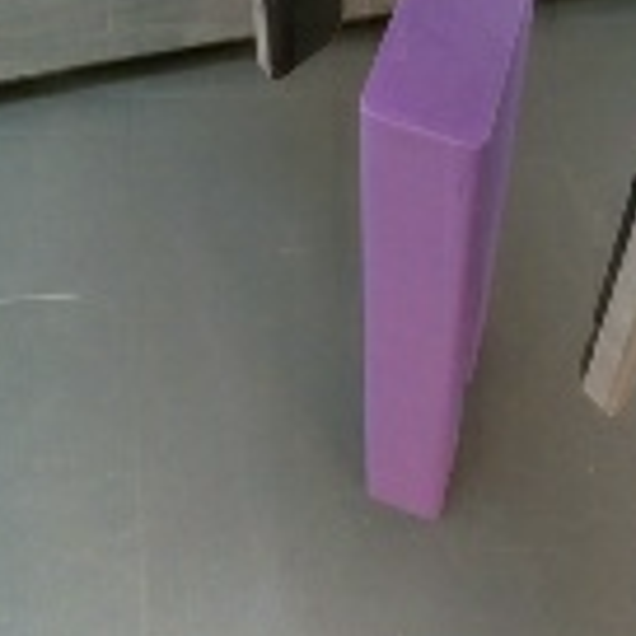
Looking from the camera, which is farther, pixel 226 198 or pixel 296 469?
pixel 226 198

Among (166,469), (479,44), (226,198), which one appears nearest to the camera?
(479,44)

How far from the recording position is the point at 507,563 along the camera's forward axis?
0.592ft

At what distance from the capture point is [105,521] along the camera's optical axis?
0.194 m

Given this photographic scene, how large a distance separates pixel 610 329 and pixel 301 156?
150 mm

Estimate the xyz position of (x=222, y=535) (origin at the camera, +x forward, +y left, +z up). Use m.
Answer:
(0.190, 0.024, -0.042)

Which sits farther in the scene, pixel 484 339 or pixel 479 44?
pixel 484 339

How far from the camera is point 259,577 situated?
0.605 feet

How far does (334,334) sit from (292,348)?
1.3cm

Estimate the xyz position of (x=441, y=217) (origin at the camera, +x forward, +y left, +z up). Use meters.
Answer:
(0.117, -0.020, 0.012)

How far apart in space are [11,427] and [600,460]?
0.528ft

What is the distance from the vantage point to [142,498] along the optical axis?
0.645ft

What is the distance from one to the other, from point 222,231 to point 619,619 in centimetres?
14.3

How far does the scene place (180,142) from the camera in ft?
0.836

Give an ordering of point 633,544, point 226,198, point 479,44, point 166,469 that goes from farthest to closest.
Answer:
point 226,198 → point 166,469 → point 633,544 → point 479,44

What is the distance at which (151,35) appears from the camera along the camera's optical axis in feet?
0.869

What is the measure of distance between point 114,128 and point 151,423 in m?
0.092

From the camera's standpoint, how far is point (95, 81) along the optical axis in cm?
27.1

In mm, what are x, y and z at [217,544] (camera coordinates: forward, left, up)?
(189, 25, -43)

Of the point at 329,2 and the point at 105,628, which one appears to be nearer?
the point at 329,2

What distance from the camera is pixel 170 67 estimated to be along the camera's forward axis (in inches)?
10.70

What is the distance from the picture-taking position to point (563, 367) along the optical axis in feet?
0.671

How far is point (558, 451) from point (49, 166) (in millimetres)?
178
